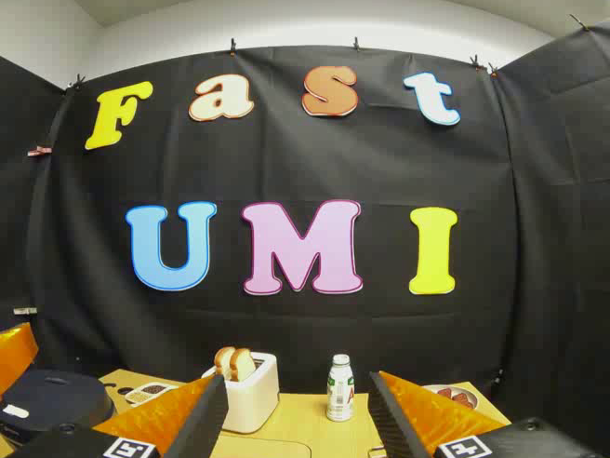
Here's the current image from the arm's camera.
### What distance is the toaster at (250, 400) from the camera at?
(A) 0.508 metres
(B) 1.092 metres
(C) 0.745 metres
A

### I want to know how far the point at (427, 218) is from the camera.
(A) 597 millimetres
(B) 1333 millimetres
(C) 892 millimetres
C

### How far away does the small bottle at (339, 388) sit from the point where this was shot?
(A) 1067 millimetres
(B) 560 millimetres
B

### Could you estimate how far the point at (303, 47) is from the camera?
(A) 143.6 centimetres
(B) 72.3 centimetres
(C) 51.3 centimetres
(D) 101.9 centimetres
D

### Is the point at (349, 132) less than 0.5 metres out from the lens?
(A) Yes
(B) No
B

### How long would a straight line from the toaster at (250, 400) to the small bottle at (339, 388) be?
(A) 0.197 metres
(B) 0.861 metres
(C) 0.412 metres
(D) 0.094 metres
A

